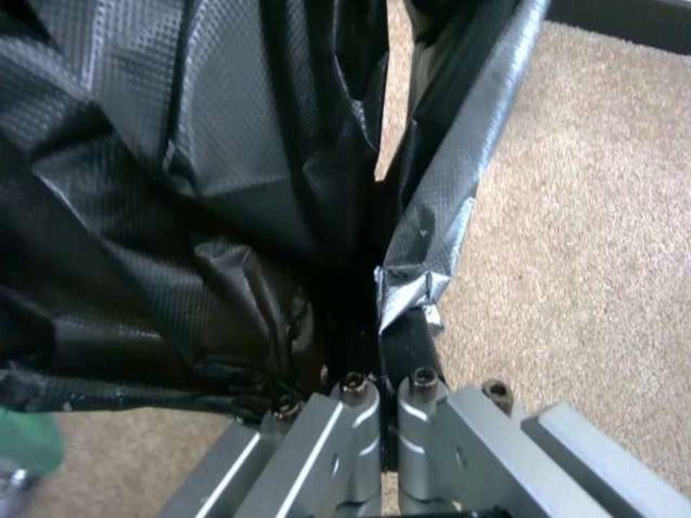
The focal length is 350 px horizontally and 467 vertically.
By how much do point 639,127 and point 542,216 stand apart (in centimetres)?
20.1

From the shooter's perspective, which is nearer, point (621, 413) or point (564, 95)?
point (621, 413)

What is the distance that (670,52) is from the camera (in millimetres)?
524

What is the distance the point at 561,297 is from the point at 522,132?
6.47 inches

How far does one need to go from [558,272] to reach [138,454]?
0.433m

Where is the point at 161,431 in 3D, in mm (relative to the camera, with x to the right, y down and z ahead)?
(-161, 113, 304)

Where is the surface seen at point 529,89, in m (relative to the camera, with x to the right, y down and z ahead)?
(0.244, -0.169, 0.465)

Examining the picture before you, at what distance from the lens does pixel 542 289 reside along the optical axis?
37.4 cm

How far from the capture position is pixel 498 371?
343 millimetres

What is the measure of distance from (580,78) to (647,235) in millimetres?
184

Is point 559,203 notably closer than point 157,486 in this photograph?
No

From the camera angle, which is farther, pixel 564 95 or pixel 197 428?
pixel 564 95

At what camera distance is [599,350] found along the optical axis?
36.0 cm

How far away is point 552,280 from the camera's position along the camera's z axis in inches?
14.90

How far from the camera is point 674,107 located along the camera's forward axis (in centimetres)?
48.5

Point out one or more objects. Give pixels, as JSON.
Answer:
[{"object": "bag", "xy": [181, 180]}]

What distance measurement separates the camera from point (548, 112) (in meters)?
0.456

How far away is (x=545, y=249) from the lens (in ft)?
1.278
